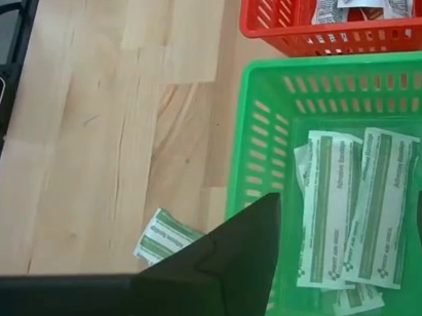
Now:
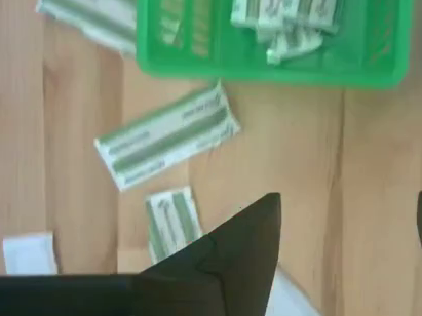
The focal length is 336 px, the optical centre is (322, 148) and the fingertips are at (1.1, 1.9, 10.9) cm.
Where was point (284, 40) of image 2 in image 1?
[347, 298]
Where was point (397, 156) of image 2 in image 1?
out of view
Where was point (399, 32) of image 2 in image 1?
out of view
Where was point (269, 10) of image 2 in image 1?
[332, 273]
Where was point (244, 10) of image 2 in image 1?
[309, 274]
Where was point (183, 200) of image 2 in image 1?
out of view
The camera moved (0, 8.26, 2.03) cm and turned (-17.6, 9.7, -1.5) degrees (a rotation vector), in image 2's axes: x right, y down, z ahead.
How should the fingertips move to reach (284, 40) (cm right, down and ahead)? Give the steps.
Match in image 1: (347, 298)
Lens distortion: small
With the camera's turn undone = (347, 298) rotated by (17.6, -9.7, 1.5) degrees = (287, 186)
Shift in y = 186 - 40 = 146 px
Pixels from centre = 186 - 148 = 38 px
Depth = (focal length * move down - pixels from centre * move ahead) / shift = (336 * 8.26 - 38 * 2.03) / 146 = (2775.36 - 77.14) / 146 = 2698.22 / 146 = 18.5 cm
Right of the camera = (x - centre x) * depth / focal length = (284 - 322) * 18.5 / 336 = -2.1 cm
Down from the camera = (y - centre y) * depth / focal length = (40 - 148) * 18.5 / 336 = -5.9 cm
Offset = (right, down, depth) - fingertips = (-2.1, -5.9, 18.5) - (1.1, 1.9, 10.9) = (-3.2, -7.8, 7.6) cm
Would the fingertips close on that exact spot? no
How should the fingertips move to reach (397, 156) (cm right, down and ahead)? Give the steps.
Match in image 1: out of view, so can't triangulate
Depth by eye: about 19.6 cm
Right of the camera = (x - centre x) * depth / focal length = (397 - 322) * 19.6 / 336 = 4.4 cm
Down from the camera = (y - centre y) * depth / focal length = (156 - 148) * 19.6 / 336 = 0.5 cm
Offset = (right, down, depth) - fingertips = (4.4, 0.5, 19.6) - (1.1, 1.9, 10.9) = (3.3, -1.4, 8.7) cm
Would the fingertips close on that exact spot? no
